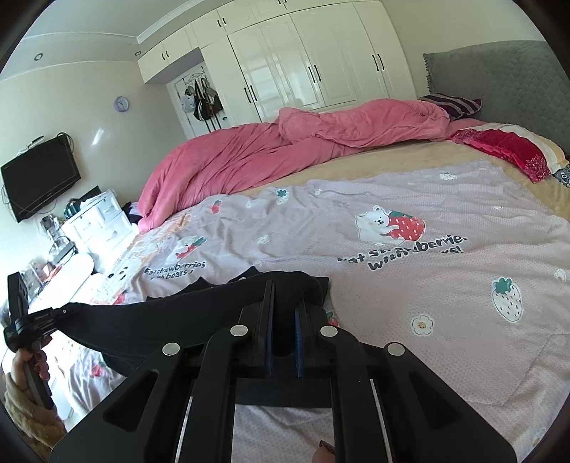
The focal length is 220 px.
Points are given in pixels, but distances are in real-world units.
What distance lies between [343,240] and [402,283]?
0.170m

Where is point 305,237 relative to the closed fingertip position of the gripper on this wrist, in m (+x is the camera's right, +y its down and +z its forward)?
(0.049, -0.029, 0.374)

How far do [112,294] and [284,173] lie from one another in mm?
903

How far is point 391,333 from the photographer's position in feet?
0.782

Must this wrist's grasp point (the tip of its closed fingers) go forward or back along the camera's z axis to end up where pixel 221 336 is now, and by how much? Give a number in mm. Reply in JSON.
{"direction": "back", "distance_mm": 56}

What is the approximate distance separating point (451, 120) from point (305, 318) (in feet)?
4.660

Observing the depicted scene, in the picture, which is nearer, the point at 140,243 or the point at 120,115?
the point at 140,243

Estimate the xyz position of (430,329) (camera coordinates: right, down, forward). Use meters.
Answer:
(0.191, 0.124, 0.216)

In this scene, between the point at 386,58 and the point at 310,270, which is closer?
the point at 310,270

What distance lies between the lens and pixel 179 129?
9.839 feet

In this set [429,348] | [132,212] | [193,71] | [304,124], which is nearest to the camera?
[429,348]

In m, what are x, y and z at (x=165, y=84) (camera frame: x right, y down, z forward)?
(-1.978, -2.495, 2.628)

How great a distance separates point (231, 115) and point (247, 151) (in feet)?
5.658

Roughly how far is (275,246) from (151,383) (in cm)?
45.9

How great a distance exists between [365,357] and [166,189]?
112.6cm

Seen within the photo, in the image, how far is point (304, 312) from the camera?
92mm

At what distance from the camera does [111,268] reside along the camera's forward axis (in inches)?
29.52

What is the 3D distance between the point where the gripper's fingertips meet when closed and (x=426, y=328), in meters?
0.224

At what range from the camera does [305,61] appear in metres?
1.956

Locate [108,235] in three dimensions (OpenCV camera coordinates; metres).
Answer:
(-1.427, 0.011, 1.356)

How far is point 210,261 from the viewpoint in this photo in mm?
536

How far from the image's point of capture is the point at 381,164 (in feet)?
2.560

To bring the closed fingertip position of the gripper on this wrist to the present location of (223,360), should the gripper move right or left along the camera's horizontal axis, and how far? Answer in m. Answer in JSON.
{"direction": "left", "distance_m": 0.021}

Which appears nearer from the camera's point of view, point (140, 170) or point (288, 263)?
point (288, 263)

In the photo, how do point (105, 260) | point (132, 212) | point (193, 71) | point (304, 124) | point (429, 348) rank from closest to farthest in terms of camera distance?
point (429, 348) < point (304, 124) < point (105, 260) < point (132, 212) < point (193, 71)

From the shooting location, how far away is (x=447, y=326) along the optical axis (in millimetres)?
206

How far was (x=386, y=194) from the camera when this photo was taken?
519 millimetres
